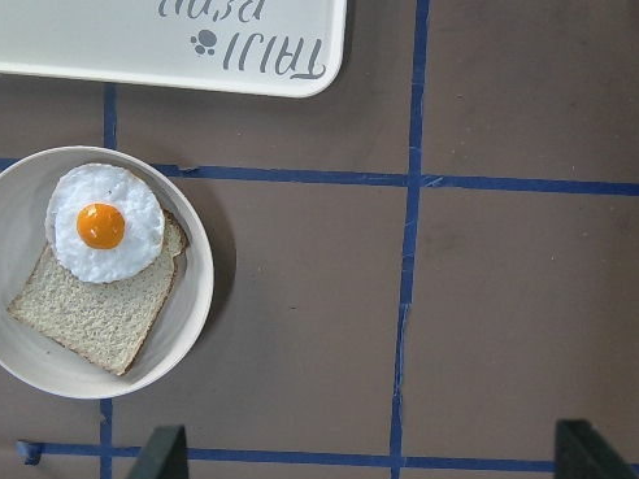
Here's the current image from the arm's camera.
### Give me the range from the camera to the spot at pixel (x=83, y=69). (in cm) Number only.
47

### What distance is the spot at pixel (x=201, y=157) from the camera at? (in cm) Number only.
48

### Would you say the spot at pixel (x=595, y=445) or the spot at pixel (x=74, y=157) is farther from the camera?
spot at pixel (x=74, y=157)

### How far into the scene is the spot at pixel (x=369, y=445), counting from the camera? (in cm) Number only.
52

### Please report the distance between the lens and the spot at pixel (x=452, y=171). (in cm) Number only.
48

### What's the depth of the spot at pixel (x=107, y=423) in this frame? (in cm) Number only.
51

